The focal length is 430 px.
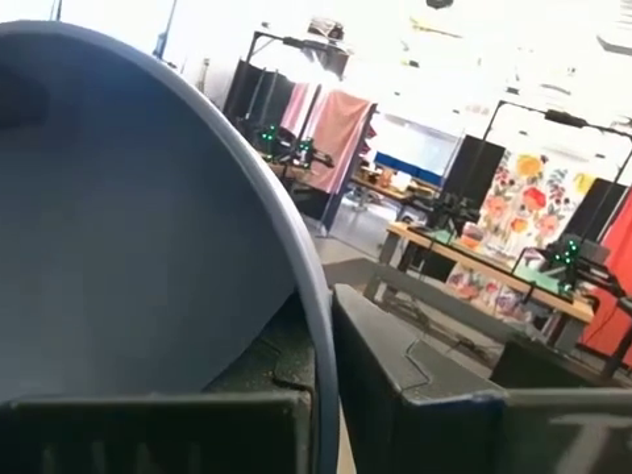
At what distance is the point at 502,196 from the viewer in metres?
4.033

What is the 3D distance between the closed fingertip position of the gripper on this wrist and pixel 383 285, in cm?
295.6

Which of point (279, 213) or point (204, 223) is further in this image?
point (204, 223)

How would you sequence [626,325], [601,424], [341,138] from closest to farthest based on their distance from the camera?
[601,424] → [626,325] → [341,138]

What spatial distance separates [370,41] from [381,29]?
0.527ft

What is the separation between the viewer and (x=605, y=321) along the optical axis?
9.234ft

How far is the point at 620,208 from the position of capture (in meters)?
3.601

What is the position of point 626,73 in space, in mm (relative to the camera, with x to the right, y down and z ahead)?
(2817, -1494, 4054)

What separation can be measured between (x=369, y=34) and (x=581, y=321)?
3.570 m

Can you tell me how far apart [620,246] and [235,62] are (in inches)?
158.60

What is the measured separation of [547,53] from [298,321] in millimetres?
5072

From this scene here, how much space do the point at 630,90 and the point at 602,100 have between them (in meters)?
0.215

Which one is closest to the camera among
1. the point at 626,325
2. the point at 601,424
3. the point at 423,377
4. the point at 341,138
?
the point at 601,424

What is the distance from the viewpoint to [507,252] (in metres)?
3.035

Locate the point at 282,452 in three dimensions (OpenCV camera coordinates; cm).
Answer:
(-0.3, 1.8, 3.5)

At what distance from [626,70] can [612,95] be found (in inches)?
9.05

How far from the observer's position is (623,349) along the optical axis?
8.727 ft

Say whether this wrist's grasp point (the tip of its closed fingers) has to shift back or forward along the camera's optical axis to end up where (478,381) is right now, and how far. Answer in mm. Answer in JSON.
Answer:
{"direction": "back", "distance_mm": 45}

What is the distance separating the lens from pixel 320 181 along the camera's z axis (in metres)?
4.299

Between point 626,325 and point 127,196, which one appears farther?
point 626,325

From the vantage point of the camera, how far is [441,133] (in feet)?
14.683

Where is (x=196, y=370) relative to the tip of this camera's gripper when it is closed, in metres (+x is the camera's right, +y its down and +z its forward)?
(-0.040, 0.021, 0.017)

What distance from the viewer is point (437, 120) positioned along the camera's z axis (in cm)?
462.6

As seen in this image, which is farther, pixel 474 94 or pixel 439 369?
pixel 474 94

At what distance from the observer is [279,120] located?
13.960ft

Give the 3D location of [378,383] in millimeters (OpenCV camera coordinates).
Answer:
(10, 24, 70)

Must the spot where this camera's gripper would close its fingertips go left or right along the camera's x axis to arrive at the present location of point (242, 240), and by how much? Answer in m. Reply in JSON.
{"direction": "left", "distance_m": 0.024}
